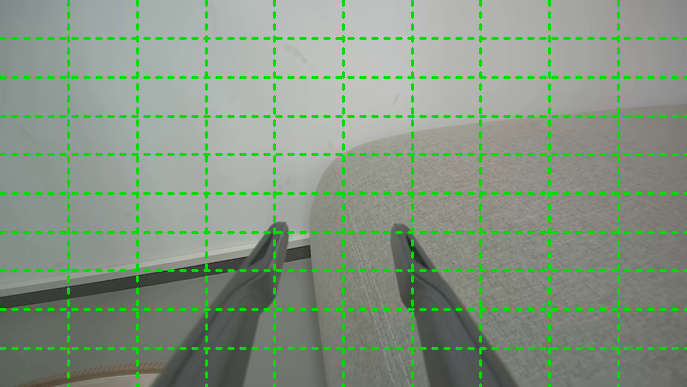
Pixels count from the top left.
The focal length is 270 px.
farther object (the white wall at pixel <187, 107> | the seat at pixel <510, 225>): white wall
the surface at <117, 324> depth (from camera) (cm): 51.7
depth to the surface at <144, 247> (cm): 53.7
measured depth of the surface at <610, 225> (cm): 16.2
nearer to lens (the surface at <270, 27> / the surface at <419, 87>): surface at <270, 27>
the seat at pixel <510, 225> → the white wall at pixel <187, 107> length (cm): 45.3
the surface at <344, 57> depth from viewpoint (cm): 40.0
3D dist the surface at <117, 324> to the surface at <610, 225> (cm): 75.5
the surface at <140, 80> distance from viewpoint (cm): 36.6
